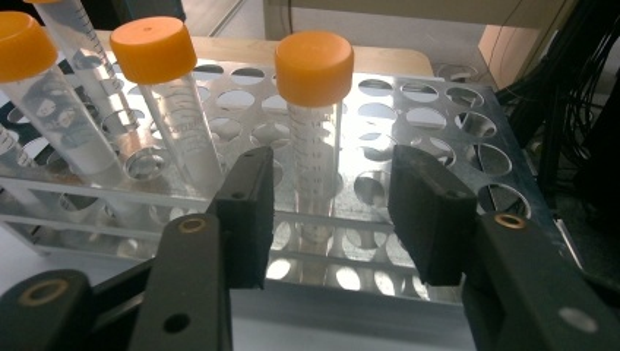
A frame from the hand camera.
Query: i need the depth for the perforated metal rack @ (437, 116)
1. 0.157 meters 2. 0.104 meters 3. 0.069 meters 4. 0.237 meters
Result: 1.
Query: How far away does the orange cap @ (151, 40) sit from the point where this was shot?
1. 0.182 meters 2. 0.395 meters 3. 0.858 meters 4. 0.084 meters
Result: 4.
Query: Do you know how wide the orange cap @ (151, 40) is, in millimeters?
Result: 20 millimeters
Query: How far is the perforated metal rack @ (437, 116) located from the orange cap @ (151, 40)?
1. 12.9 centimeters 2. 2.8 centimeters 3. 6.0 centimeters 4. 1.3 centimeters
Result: 1.
